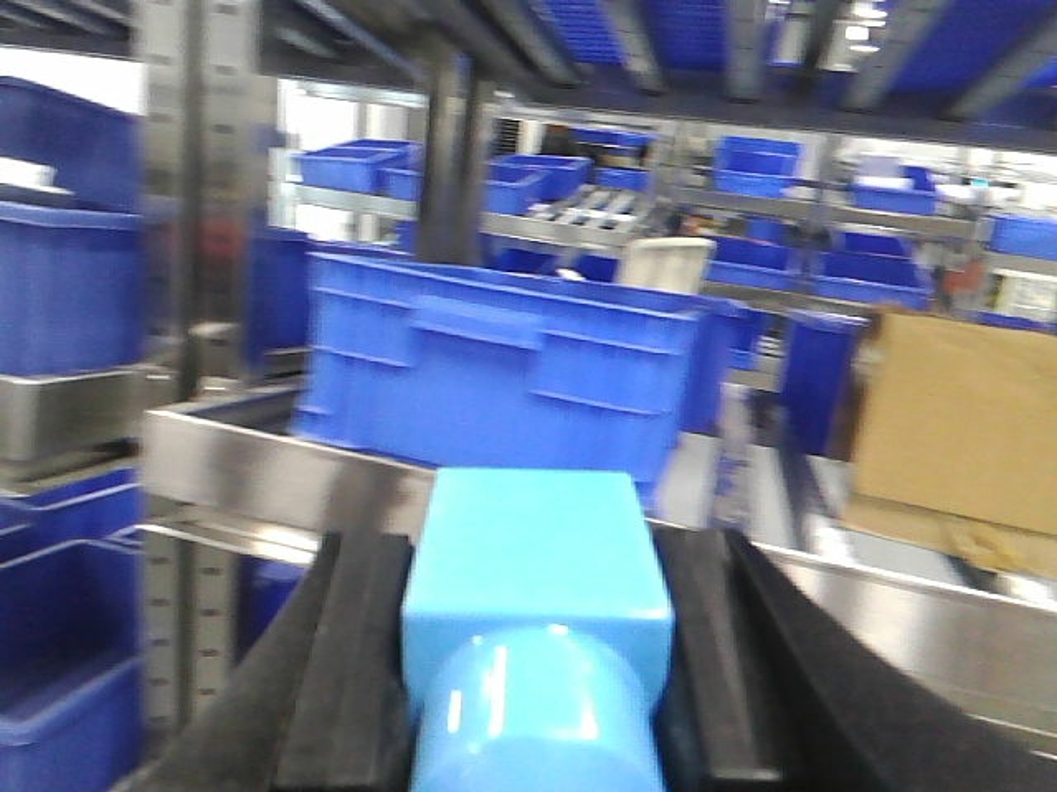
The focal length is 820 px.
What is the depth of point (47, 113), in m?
1.06
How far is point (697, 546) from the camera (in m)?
0.11
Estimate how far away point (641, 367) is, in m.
0.64
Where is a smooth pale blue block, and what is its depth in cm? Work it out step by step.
Position in the image: (522, 548)
Endpoints: (407, 590), (666, 590)
Span in pixels = 666 - 407 = 259 px
Real span ≈ 3.0 cm
Distance from the camera = focal length · real span / span in pixels = 820 · 3.0 / 259 = 9.5 cm
